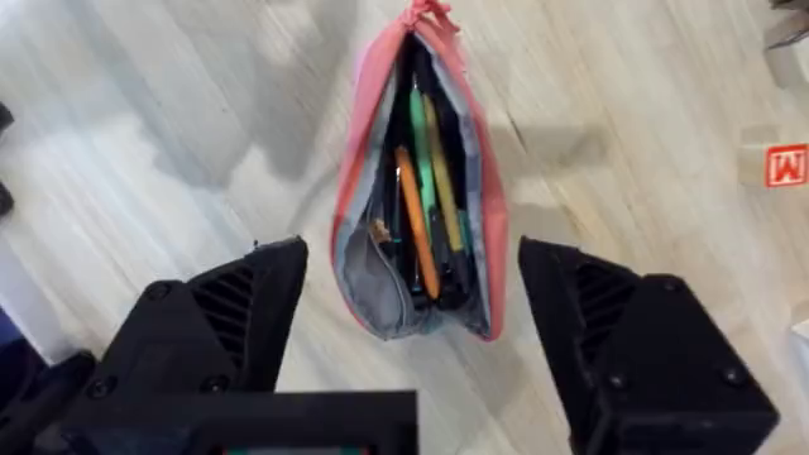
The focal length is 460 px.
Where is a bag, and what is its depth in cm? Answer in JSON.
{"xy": [352, 188], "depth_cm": 27.5}
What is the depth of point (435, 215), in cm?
33.4
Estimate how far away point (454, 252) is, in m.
0.339
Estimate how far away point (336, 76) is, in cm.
35.4
